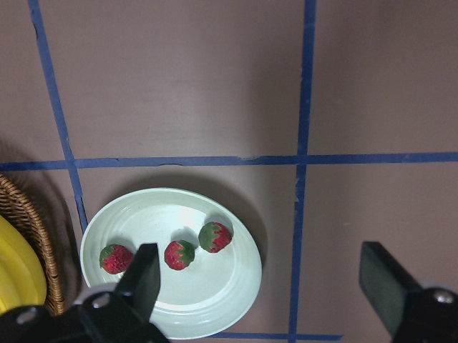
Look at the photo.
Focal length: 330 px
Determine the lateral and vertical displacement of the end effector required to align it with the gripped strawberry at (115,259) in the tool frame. Left 14.1 centimetres and down 9.4 centimetres.
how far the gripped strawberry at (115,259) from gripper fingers 24.4 centimetres.
